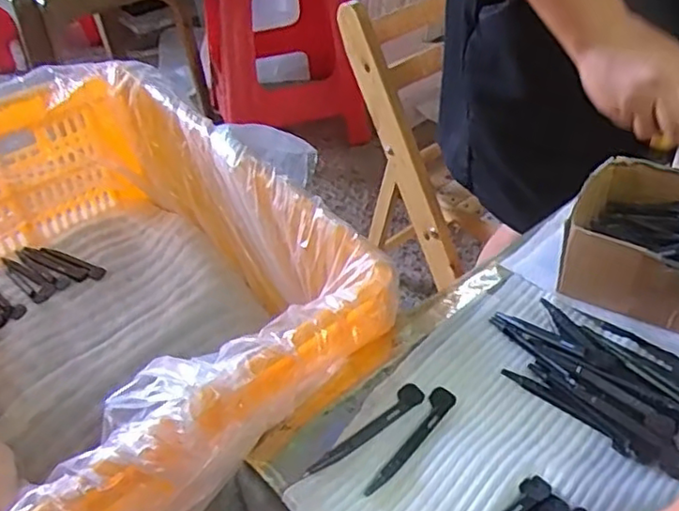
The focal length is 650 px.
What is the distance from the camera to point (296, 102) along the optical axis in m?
1.460

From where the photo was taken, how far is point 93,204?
31.29 inches

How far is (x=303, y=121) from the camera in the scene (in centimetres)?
150.3

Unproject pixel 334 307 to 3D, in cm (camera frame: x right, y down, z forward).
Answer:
(-0.4, 3.8, 47.7)

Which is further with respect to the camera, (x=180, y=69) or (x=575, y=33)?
(x=180, y=69)

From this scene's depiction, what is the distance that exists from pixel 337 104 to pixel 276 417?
1179 mm

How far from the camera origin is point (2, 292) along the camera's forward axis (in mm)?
712

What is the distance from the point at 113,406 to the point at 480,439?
9.87 inches

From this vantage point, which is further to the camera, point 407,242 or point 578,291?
point 407,242

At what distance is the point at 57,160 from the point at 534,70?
20.44 inches

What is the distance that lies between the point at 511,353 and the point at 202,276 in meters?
0.360

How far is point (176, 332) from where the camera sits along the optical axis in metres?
0.649

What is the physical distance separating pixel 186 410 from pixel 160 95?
0.385 m

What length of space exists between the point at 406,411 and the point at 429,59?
70.3cm

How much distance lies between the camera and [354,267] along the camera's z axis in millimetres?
517

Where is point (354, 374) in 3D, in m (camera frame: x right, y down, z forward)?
(0.012, 0.091, 0.498)

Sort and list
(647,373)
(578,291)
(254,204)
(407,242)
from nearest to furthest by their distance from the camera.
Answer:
(647,373)
(578,291)
(254,204)
(407,242)

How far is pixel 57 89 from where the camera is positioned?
67.3cm

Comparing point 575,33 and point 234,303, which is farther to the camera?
point 234,303

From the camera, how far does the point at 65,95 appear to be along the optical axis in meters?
0.679

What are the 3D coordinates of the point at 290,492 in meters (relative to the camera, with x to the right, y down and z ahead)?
(-0.029, 0.141, 0.388)

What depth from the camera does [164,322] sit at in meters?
0.673

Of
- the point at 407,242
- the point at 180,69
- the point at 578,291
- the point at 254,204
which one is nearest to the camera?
the point at 578,291
